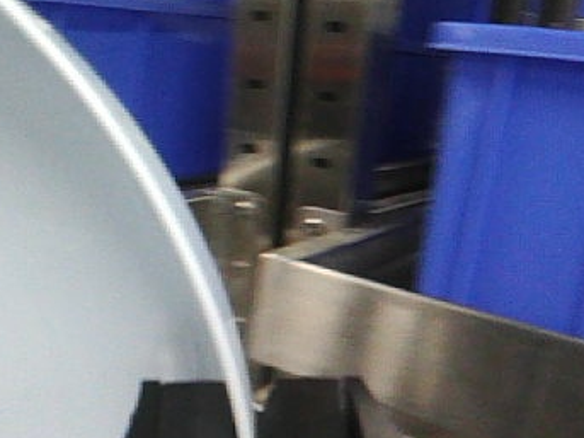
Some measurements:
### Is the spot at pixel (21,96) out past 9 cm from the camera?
yes

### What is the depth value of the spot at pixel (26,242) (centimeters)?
about 13.9 cm

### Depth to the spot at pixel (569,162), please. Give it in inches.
about 17.2 in

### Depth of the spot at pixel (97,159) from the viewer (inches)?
about 4.9 in

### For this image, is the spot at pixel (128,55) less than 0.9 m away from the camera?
yes

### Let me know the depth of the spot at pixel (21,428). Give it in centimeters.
about 14.4 cm

